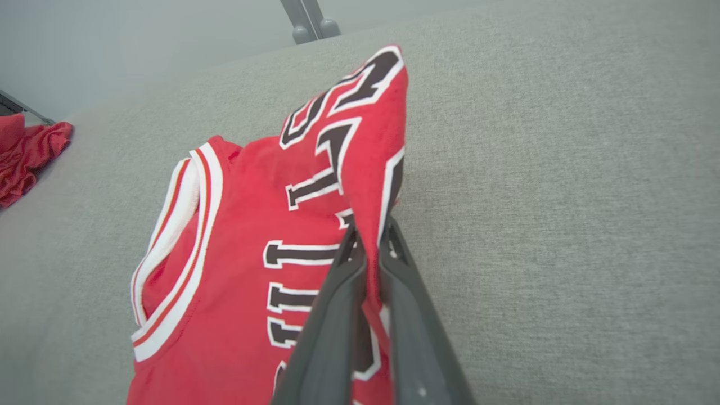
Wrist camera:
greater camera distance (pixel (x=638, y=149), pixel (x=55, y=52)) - Pixel (x=55, y=52).
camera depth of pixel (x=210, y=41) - 26.5 inches.
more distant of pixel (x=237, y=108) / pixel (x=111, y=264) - Pixel (x=237, y=108).
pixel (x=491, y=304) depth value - 5.9 inches.
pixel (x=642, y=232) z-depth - 5.7 inches.
